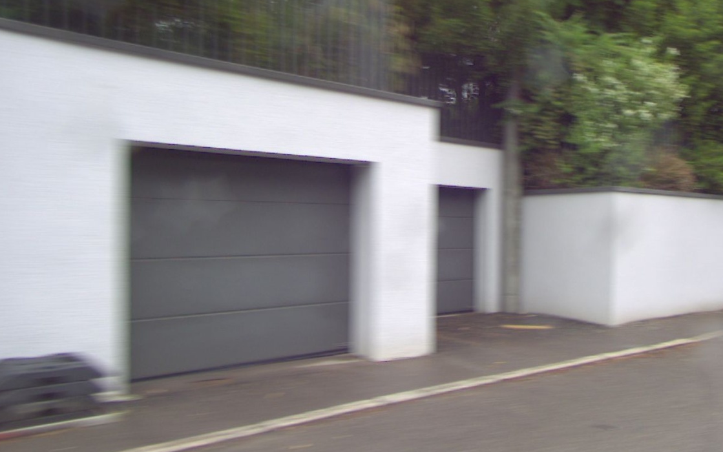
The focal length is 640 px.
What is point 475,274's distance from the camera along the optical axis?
11.0m

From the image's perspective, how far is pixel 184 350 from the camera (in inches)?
241

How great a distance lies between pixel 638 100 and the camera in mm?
9958

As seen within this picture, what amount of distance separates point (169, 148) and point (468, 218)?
245 inches

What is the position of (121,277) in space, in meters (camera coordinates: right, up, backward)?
(-2.07, -0.44, -5.72)

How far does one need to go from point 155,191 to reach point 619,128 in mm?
7247

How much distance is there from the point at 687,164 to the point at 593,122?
2.18 meters

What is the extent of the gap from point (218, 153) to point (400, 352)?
9.41ft

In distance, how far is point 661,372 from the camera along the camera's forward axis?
654 cm

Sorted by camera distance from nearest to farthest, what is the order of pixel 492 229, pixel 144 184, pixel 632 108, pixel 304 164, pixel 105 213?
pixel 105 213
pixel 144 184
pixel 304 164
pixel 632 108
pixel 492 229

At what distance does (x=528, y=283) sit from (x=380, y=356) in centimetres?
465

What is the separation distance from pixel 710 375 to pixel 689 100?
625 centimetres

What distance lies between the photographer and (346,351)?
712cm

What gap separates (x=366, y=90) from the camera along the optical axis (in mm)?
6789

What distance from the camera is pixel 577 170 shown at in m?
10.2

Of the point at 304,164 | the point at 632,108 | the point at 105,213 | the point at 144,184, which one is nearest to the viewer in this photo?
the point at 105,213

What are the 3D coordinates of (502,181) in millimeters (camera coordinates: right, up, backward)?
(2430, 732, -10776)

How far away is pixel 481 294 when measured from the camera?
10.9m

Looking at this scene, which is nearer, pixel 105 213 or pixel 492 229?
pixel 105 213

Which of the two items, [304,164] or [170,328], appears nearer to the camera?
[170,328]

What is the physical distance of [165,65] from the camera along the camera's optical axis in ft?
18.4

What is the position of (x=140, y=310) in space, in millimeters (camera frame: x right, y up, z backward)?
(-1949, -726, -5841)

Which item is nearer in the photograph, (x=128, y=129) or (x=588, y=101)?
(x=128, y=129)
